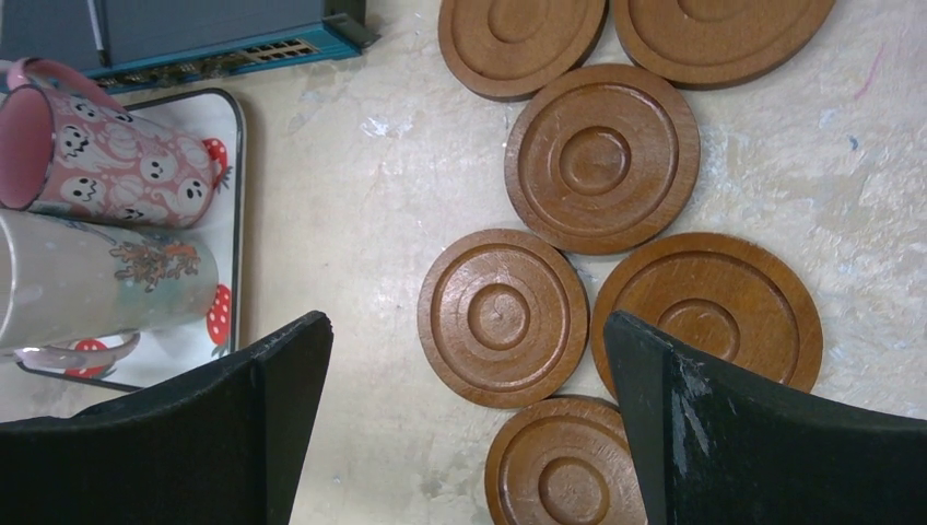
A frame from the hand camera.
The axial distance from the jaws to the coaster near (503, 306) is 84 millimetres.
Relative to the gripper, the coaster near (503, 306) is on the right.
